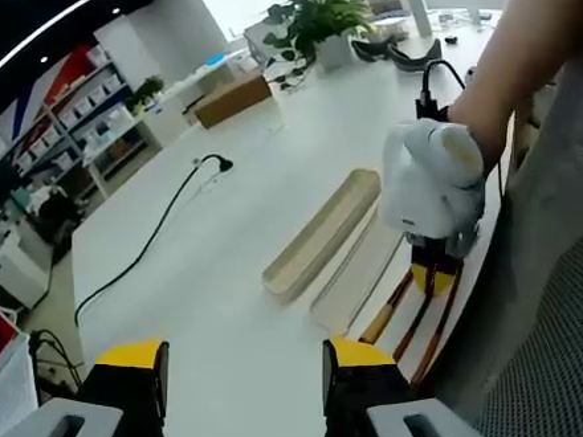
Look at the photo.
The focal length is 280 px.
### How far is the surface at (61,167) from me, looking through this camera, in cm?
About 404 centimetres from the camera.

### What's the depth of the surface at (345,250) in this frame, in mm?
I'd say 371 millimetres.

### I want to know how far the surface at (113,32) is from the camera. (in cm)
It's about 383 centimetres away.

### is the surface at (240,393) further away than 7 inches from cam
yes

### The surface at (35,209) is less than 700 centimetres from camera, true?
yes

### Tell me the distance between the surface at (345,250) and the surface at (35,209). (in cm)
About 471 centimetres.

